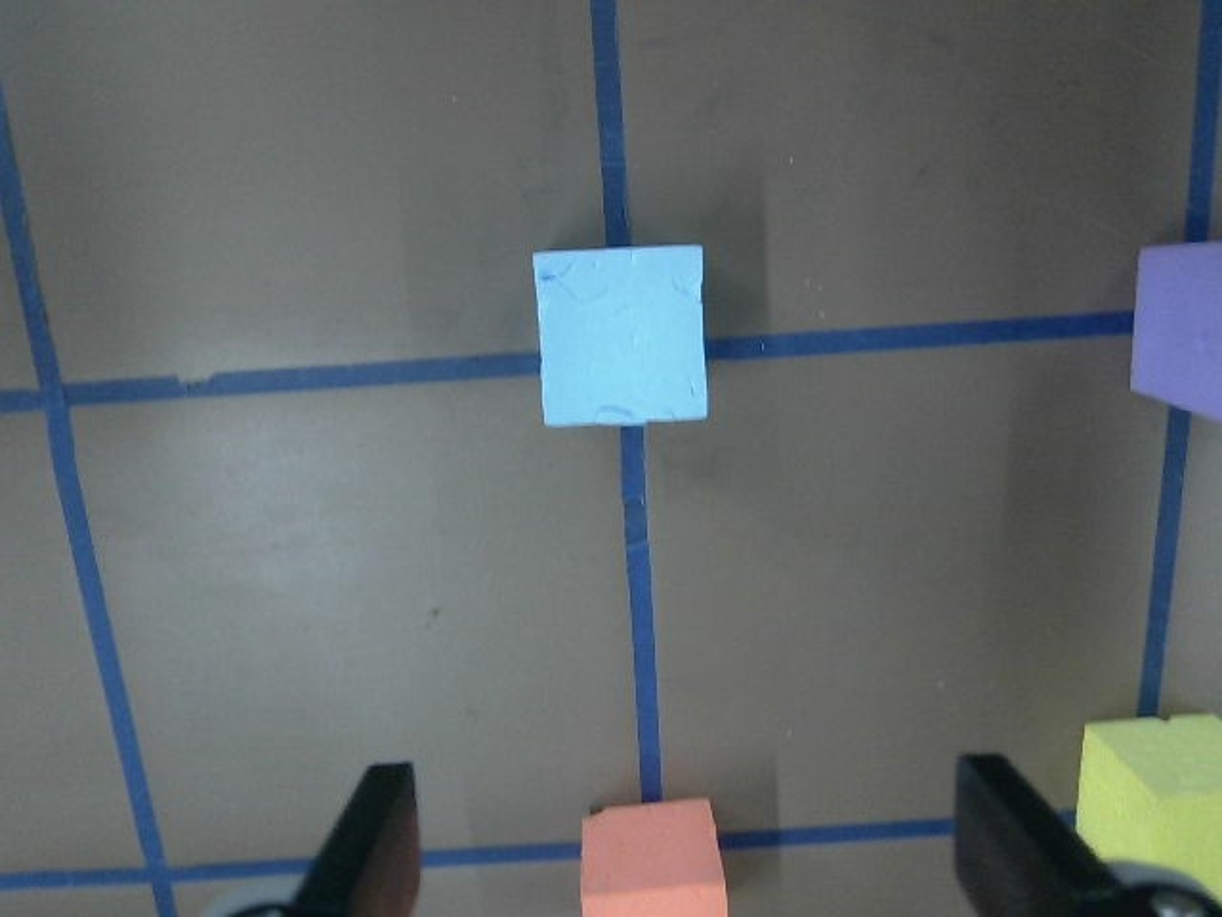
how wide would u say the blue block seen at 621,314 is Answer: Approximately 5.6 cm
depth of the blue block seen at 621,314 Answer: Approximately 31.0 cm
